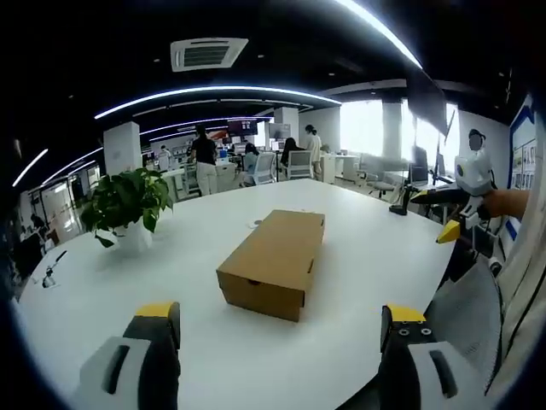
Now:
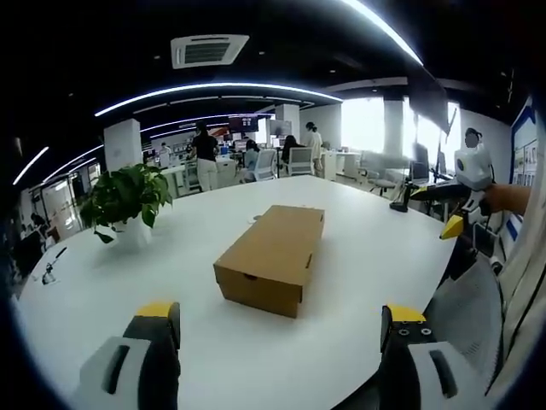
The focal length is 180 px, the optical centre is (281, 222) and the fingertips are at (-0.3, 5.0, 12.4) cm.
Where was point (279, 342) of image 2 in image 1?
[281, 345]
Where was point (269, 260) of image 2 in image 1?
[271, 266]
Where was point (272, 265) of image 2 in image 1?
[275, 270]
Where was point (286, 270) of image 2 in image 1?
[288, 276]
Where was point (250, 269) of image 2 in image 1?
[253, 274]
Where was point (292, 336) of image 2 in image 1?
[293, 340]
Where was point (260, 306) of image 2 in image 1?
[263, 310]
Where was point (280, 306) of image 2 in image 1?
[282, 310]
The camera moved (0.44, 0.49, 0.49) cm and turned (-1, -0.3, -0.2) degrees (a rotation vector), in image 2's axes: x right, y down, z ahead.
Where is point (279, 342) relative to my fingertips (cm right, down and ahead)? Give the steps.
Match in image 1: (281, 345)
Lens distortion: too large to triangulate
Depth ≈ 24.5 cm
Right of the camera ≈ -0.3 cm
Down from the camera ≈ 19.2 cm
From the fingertips = (right, down, depth) − fingertips = (-0.3, 19.2, 24.5) − (-0.3, 5.0, 12.4) = (0.0, 14.2, 12.1) cm
Between the fingers? no
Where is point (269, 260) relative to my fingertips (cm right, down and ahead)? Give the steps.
Match in image 1: (271, 266)
Lens distortion: small
With the camera's turn undone = (271, 266) rotated by (1, 0.3, 0.2) degrees = (272, 263)
Parallax in x = 272 − 269 = 3 px, too small to triangulate
Depth ≈ 29.9 cm
Right of the camera = (x − centre x) × depth ÷ focal length = (269 − 281) × 29.9 ÷ 180 = -2.0 cm
Down from the camera = (y − centre y) × depth ÷ focal length = (260 − 222) × 29.9 ÷ 180 = 6.3 cm
From the fingertips = (right, down, depth) − fingertips = (-2.0, 6.3, 29.9) − (-0.3, 5.0, 12.4) = (-1.7, 1.3, 17.5) cm
Between the fingers? no
